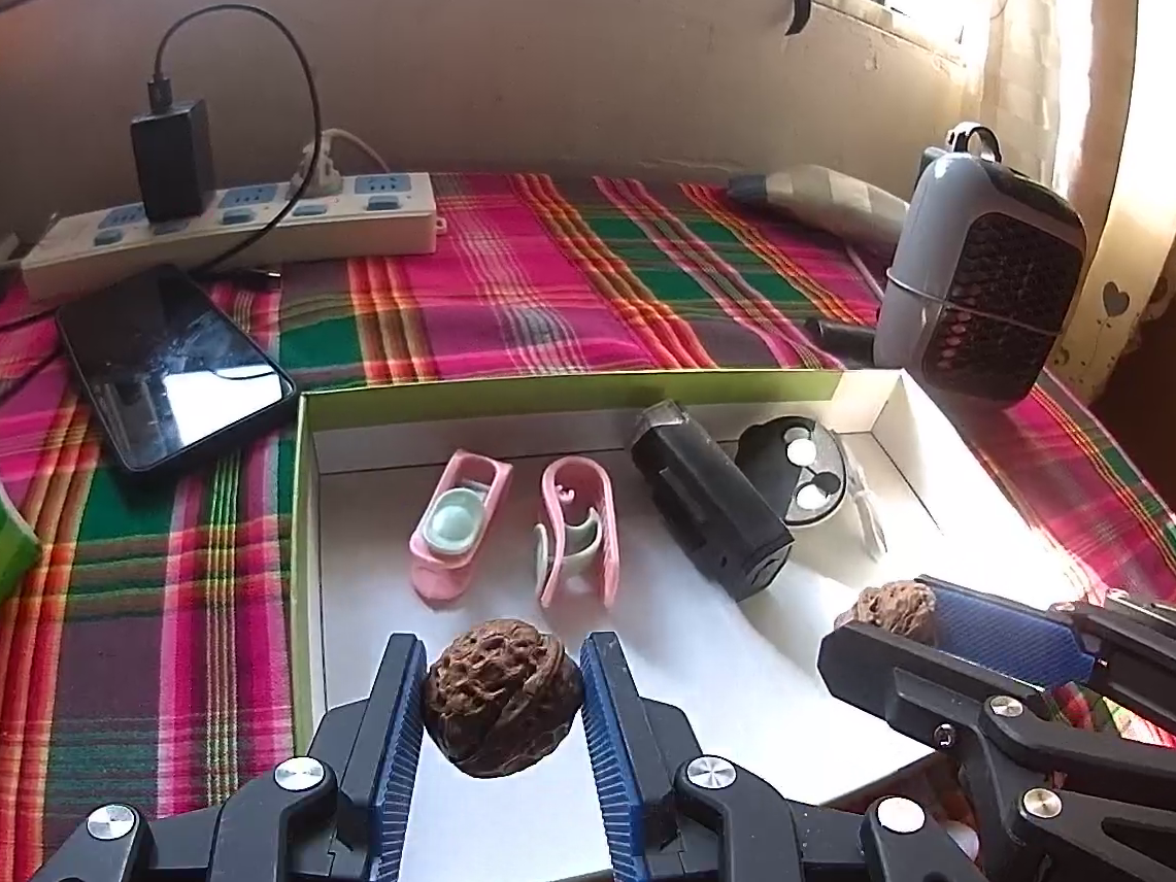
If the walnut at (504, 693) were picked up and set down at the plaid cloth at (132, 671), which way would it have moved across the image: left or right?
left
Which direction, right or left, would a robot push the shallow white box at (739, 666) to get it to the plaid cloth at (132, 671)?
left
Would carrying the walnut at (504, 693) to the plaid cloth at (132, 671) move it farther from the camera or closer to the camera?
farther
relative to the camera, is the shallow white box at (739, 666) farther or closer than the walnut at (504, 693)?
farther
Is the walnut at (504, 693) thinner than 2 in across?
yes
